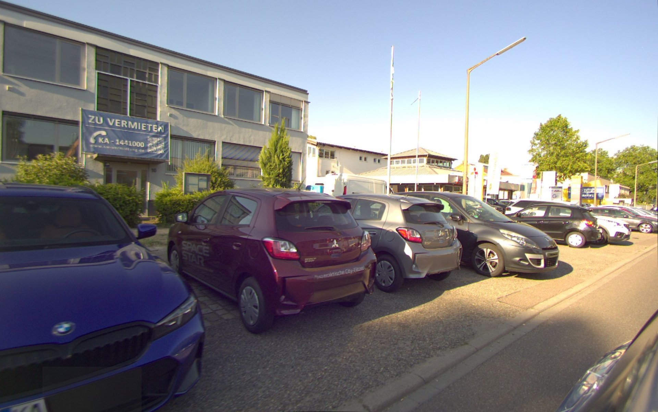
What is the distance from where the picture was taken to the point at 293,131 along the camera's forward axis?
827 inches

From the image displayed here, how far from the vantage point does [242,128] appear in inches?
740

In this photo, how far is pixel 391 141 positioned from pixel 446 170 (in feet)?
67.5

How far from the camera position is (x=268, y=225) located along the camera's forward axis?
11.7 ft

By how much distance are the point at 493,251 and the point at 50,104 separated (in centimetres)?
1631

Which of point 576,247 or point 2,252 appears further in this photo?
point 576,247

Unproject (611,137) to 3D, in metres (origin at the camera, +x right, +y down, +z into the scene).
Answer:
(31.31, -6.78, 37.18)

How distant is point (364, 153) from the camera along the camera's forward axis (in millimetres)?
50133

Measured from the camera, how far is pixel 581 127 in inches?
2045

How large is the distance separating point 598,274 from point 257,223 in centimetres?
783

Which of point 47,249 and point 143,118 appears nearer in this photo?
point 47,249

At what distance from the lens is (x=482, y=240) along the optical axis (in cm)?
718

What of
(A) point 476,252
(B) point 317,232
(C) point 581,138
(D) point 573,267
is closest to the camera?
(B) point 317,232

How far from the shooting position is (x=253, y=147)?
763 inches

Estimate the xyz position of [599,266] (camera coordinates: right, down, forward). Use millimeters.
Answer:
(6687, 1514, 8266)

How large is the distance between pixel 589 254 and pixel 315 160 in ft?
119

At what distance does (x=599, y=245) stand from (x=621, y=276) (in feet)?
20.9

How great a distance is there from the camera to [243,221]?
3955 mm

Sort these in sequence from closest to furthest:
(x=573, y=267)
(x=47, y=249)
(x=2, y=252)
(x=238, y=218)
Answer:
(x=2, y=252) → (x=47, y=249) → (x=238, y=218) → (x=573, y=267)

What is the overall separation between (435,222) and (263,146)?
1176 cm

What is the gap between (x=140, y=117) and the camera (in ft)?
50.7

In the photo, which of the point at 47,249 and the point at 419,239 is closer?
the point at 47,249

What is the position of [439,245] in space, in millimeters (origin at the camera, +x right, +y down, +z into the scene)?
(1815, 667, 5388)
